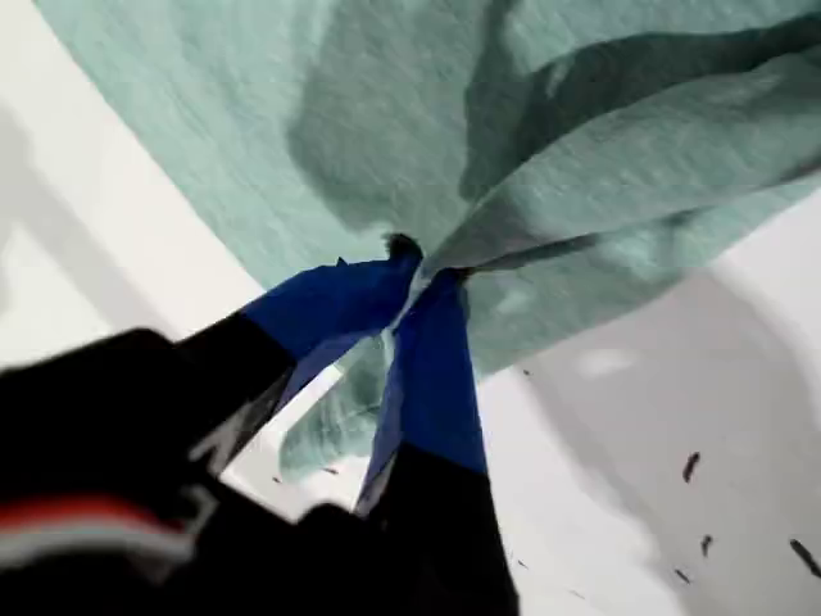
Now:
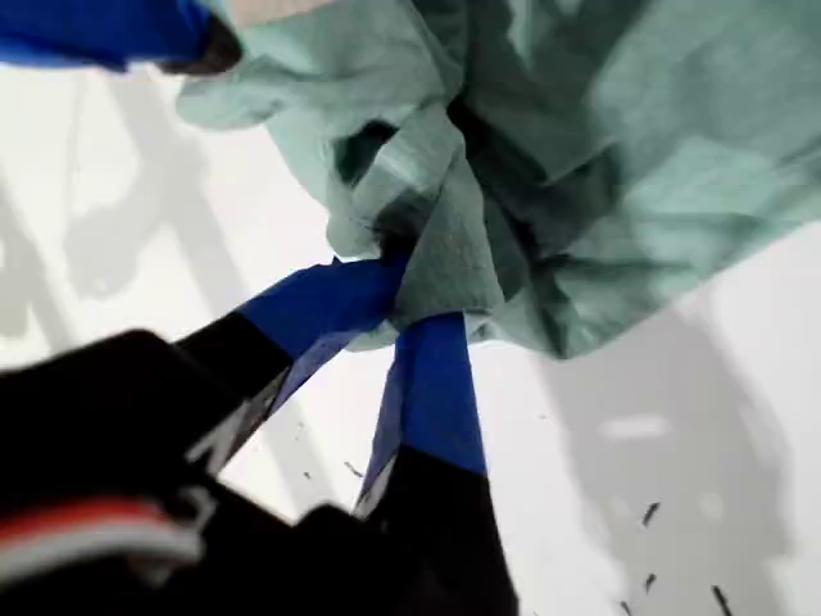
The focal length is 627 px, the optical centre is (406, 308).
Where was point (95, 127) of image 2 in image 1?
out of view
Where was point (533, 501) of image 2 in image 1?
[534, 471]
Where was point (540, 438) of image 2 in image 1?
[521, 396]
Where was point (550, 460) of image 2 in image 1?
[542, 420]
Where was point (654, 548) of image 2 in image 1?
[704, 506]
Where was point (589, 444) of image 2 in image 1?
[585, 393]
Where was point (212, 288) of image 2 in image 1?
[93, 289]
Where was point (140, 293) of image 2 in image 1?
[30, 312]
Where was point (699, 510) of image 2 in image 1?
[755, 451]
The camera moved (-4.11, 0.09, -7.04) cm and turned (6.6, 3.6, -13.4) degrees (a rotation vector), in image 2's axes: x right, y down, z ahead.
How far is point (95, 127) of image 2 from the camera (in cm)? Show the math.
In image 1: out of view, so can't triangulate
Depth: about 31.6 cm
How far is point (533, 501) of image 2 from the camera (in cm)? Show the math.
In image 1: (534, 471)
Lens distortion: small
With the camera's turn undone = (534, 471) rotated by (-6.6, -3.6, 13.4) degrees = (447, 570)
Shift in x = 447 - 533 = -86 px
Pixels from centre = 447 - 406 = 41 px
Depth = (focal length * move right - pixels from centre * move ahead) / shift = (627 * (-4.11) - 41 * (-7.04)) / (-86) = (-2576.97 - (-288.64)) / (-86) = -2288.33 / (-86) = 26.6 cm
